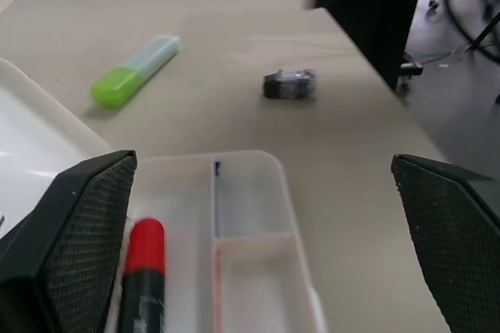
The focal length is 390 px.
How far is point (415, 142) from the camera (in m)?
0.250
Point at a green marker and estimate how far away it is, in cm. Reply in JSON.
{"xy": [123, 81], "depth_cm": 28.8}
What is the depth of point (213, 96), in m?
0.302
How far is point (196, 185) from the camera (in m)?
0.212
